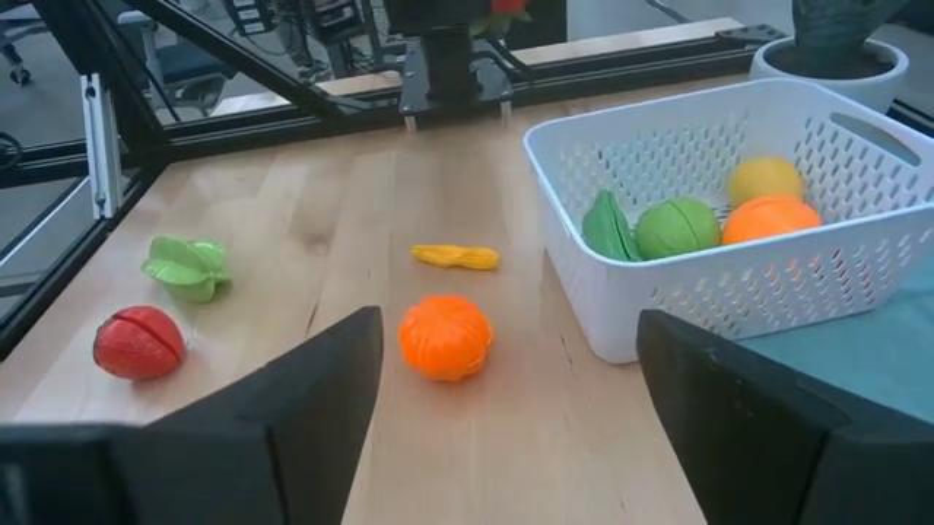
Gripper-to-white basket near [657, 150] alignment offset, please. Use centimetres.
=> 12.4 centimeters to the right, 1.0 centimeters up
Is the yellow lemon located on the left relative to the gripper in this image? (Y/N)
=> N
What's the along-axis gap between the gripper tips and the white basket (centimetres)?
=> 24.4 centimeters
